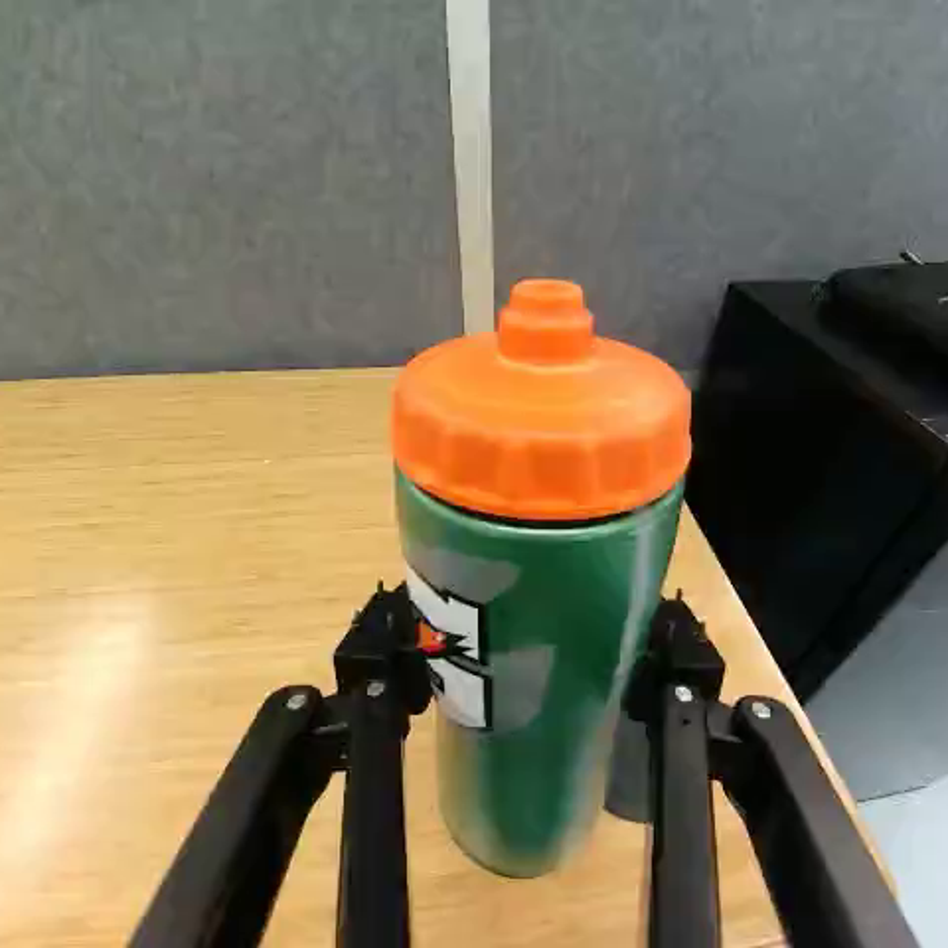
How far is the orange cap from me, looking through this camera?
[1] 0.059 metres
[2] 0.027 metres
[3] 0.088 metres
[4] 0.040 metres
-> [3]
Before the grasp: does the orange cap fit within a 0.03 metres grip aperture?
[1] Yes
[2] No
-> [2]
